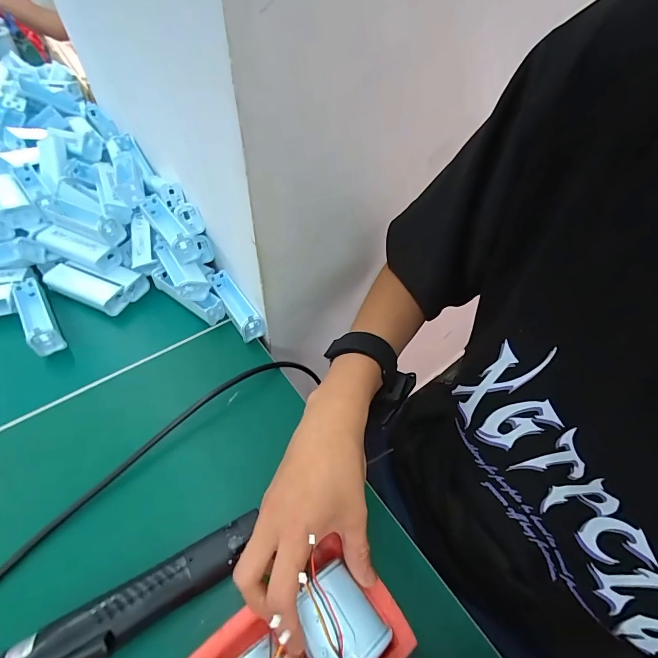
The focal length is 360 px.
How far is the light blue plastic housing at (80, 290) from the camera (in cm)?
45.6
